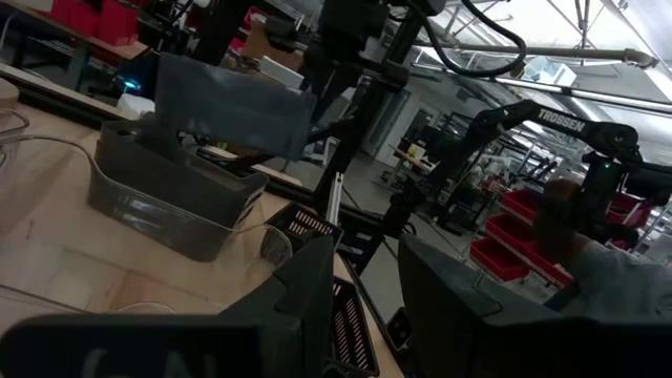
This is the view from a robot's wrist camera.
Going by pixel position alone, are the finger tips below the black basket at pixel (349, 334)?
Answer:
No.
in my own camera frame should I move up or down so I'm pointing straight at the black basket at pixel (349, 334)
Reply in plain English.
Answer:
Judging by the wrist camera, the tool tip reaches alignment with the black basket at pixel (349, 334) by moving down.
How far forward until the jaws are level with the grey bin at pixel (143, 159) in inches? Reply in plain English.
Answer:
In the pointing direction, the distance still to close between the jaws and the grey bin at pixel (143, 159) is 11.5 in.
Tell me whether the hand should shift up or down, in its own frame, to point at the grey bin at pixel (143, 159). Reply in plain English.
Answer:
In the gripper's own frame, the vertical direction toward the grey bin at pixel (143, 159) is down.
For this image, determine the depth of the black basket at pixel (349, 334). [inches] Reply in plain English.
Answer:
By my estimate, the black basket at pixel (349, 334) is 15.9 in from the camera.
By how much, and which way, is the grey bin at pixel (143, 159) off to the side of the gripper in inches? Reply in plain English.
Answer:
The TCP must translate sideways to align with the grey bin at pixel (143, 159), by 9.5 in to the left.
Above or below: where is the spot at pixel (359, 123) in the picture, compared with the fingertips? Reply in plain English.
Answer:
The spot at pixel (359, 123) appears above the fingertips in the picture.
